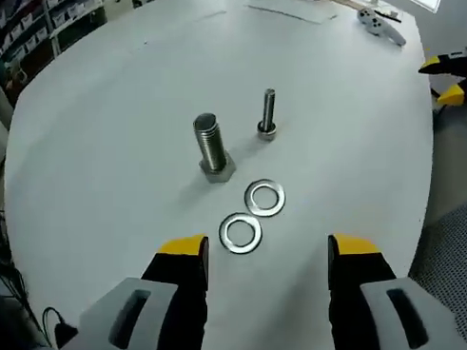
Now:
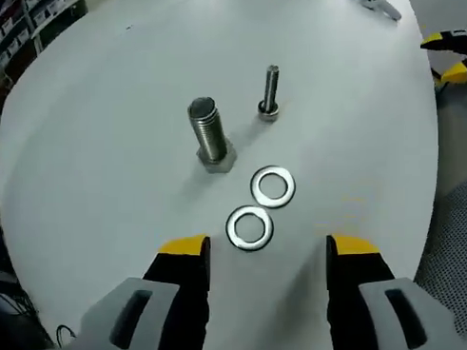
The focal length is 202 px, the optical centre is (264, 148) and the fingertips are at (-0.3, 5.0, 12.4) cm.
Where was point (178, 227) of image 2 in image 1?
[175, 230]
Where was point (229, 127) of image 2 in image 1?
[229, 143]
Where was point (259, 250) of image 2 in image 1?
[248, 254]
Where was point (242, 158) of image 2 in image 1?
[240, 170]
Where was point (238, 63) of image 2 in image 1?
[243, 84]
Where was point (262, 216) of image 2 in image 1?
[252, 223]
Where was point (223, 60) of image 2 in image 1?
[230, 80]
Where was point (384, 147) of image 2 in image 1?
[376, 167]
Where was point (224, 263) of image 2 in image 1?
[218, 265]
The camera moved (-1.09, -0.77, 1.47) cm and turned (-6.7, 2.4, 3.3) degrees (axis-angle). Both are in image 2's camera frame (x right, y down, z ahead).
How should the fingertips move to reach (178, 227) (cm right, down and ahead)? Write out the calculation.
Match in image 1: (175, 230)
Lens distortion: too large to triangulate
Estimated depth ≈ 14.1 cm
Right of the camera ≈ -6.9 cm
Down from the camera ≈ 6.3 cm
From the fingertips = (right, down, depth) − fingertips = (-6.9, 6.3, 14.1) − (-0.3, 5.0, 12.4) = (-6.6, 1.3, 1.7) cm
If I closed now, would that point be between the fingertips? no
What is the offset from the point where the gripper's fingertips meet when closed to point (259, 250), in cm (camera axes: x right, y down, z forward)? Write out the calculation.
Match in image 1: (248, 254)
Lens distortion: too large to triangulate
Estimated depth ≈ 13.8 cm
Right of the camera ≈ -0.4 cm
Down from the camera ≈ 7.7 cm
From the fingertips = (right, down, depth) − fingertips = (-0.4, 7.7, 13.8) − (-0.3, 5.0, 12.4) = (-0.1, 2.7, 1.4) cm
If I closed now, would that point be between the fingertips? no
